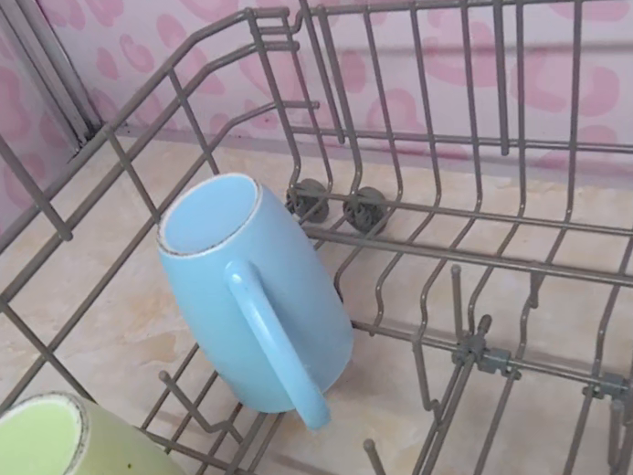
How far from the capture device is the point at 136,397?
427mm

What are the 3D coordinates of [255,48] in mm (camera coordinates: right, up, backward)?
(-40, 112, -432)

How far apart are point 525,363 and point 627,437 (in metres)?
0.060

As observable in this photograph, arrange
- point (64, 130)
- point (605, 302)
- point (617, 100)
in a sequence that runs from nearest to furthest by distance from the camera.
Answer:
point (605, 302) < point (617, 100) < point (64, 130)

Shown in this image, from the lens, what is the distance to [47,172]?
76.1cm

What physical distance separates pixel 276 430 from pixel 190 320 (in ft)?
0.351

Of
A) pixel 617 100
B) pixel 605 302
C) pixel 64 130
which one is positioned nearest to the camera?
pixel 605 302

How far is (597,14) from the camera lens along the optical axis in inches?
16.97

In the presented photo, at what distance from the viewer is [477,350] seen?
0.329 meters

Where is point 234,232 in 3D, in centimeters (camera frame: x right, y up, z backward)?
(-3.7, 0.0, -28.4)

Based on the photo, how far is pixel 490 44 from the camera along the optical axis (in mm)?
479

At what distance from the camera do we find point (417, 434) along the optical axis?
1.140 feet

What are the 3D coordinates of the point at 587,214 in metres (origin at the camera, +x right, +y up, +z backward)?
(0.189, 0.012, -0.436)

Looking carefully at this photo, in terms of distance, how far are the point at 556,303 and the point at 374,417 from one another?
0.134m

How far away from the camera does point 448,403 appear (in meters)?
0.351

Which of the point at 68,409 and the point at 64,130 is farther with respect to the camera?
the point at 64,130

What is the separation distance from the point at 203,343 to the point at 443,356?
155 millimetres

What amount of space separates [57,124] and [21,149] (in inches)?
2.18

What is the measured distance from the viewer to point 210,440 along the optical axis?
383mm

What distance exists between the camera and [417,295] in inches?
16.42

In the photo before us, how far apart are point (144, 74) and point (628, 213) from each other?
49.3 centimetres

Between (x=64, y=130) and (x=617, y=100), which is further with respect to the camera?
(x=64, y=130)
